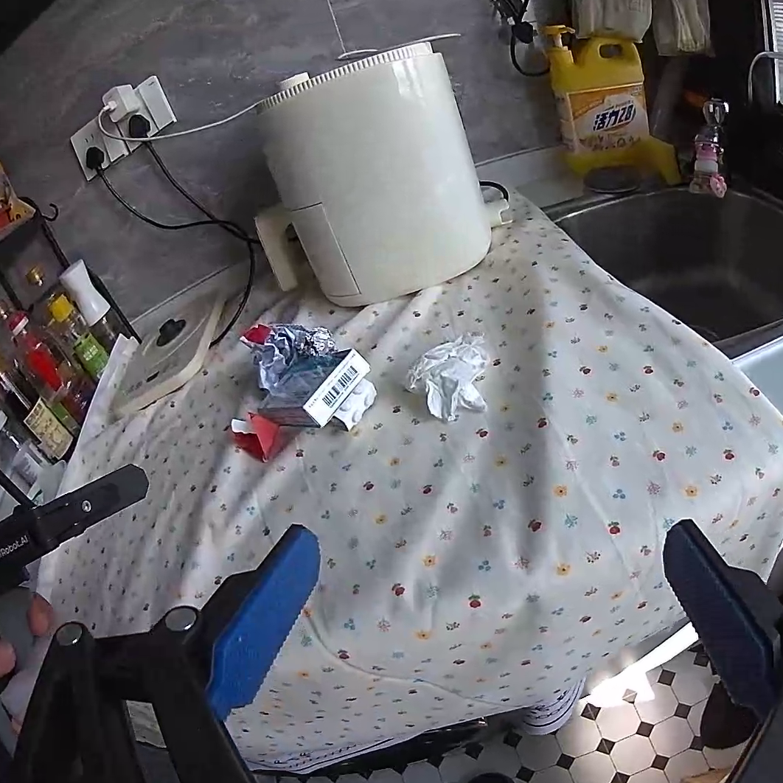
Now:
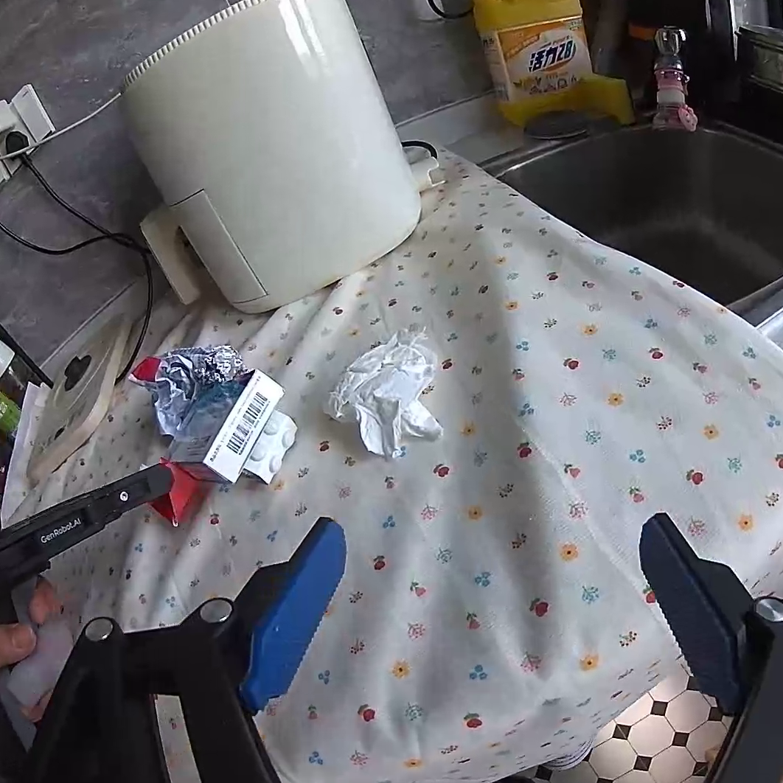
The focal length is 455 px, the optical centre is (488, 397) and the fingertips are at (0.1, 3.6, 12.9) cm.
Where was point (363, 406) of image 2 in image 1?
[431, 382]
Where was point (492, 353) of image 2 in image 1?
[529, 357]
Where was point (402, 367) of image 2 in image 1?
[463, 359]
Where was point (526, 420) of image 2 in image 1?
[546, 403]
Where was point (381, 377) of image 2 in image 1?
[447, 364]
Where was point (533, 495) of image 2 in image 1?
[543, 452]
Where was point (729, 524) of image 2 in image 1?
[678, 490]
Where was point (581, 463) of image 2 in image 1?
[579, 435]
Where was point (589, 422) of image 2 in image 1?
[590, 410]
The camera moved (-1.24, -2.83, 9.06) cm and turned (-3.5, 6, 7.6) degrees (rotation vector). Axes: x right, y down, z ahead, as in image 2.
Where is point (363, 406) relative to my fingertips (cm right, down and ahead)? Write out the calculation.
In image 1: (431, 382)
Lens distortion: small
Without the rotation = (431, 382) rotated by (3.5, -6, -7.6) degrees = (378, 365)
Shift in y = 365 − 406 = -41 px
Pixels from centre = 365 − 397 = -32 px
Depth = (focal length × move down − pixels from centre × move ahead) / shift = (455 × (-2.83) − (-32) × 9.06) / (-41) = (-1287.65 − (-289.92)) / (-41) = -997.73 / (-41) = 24.3 cm
Right of the camera ≈ -6.9 cm
Down from the camera ≈ 0.5 cm
From the fingertips = (right, down, depth) − fingertips = (-6.9, 0.5, 24.3) − (0.1, 3.6, 12.9) = (-7.0, -3.1, 11.4) cm
Would the fingertips close on that exact spot? no
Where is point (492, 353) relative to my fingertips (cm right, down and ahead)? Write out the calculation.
In image 1: (529, 357)
Lens distortion: small
Without the rotation = (529, 357) rotated by (3.5, -6, -7.6) degrees = (474, 327)
Shift in y = 327 − 353 = -26 px
Pixels from centre = 327 − 397 = -70 px
Depth = (focal length × move down − pixels from centre × move ahead) / shift = (455 × (-2.83) − (-70) × 9.06) / (-26) = (-1287.65 − (-634.2)) / (-26) = -653.45 / (-26) = 25.1 cm
Right of the camera = (x − centre x) × depth / focal length = (492 − 488) × 25.1 / 455 = 0.2 cm
Down from the camera = (y − centre y) × depth / focal length = (353 − 397) × 25.1 / 455 = -2.4 cm
From the fingertips = (right, down, depth) − fingertips = (0.2, -2.4, 25.1) − (0.1, 3.6, 12.9) = (0.1, -6.0, 12.2) cm
Would the fingertips close on that exact spot? no
